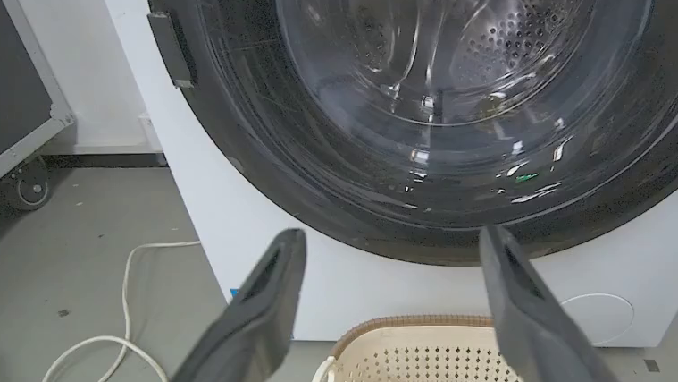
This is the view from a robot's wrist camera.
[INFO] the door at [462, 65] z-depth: 16.5in
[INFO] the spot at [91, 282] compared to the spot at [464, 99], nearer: the spot at [464, 99]
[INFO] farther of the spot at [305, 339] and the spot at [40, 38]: the spot at [40, 38]
